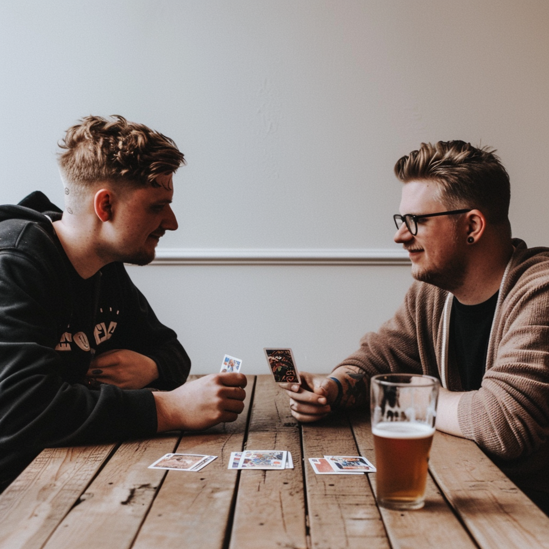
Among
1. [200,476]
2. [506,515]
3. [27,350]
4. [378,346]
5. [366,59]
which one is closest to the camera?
[506,515]

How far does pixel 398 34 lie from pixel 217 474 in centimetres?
260

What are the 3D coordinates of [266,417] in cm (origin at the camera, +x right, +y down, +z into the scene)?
(-2, 39, 159)

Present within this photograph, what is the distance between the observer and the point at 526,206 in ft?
10.1

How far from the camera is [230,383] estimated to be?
1.49 meters

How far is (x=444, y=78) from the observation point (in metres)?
3.03

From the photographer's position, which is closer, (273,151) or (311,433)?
(311,433)

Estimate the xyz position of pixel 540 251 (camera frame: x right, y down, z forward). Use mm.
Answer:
(781, -68, 1711)

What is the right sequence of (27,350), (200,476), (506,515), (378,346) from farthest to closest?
(378,346)
(27,350)
(200,476)
(506,515)

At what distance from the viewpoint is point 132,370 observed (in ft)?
5.67

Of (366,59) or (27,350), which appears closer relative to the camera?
(27,350)

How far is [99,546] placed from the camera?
0.83 metres

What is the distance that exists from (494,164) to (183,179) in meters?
1.72

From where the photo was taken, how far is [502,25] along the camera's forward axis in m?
3.02

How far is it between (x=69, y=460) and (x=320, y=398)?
0.61 m

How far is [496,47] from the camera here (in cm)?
303

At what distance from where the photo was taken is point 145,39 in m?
3.00

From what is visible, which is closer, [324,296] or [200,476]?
[200,476]

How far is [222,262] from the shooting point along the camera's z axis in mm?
3053

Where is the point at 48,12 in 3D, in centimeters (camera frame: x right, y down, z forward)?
(-116, -134, 299)

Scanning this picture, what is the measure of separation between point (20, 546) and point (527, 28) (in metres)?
3.23

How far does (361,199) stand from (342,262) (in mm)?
346

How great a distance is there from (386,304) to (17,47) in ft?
7.67
